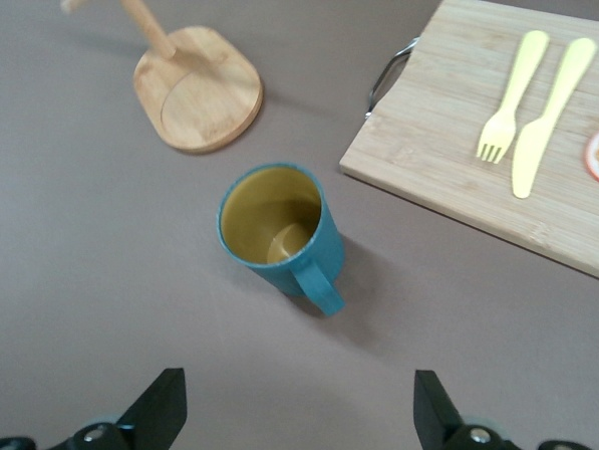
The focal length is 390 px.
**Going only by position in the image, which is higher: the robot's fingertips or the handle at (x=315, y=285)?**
The handle at (x=315, y=285).

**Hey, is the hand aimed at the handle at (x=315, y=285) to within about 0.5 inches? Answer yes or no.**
No.

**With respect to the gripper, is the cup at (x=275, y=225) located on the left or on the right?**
Left.

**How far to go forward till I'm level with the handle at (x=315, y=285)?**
About 10.7 centimetres.

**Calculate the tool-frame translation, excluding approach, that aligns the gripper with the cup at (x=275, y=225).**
3.6 centimetres to the left, 6.3 centimetres up.

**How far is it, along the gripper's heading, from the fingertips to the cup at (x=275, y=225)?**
About 20.7 centimetres.

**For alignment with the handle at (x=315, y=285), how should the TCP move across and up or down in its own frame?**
0.4 centimetres to the right, 2.5 centimetres up.

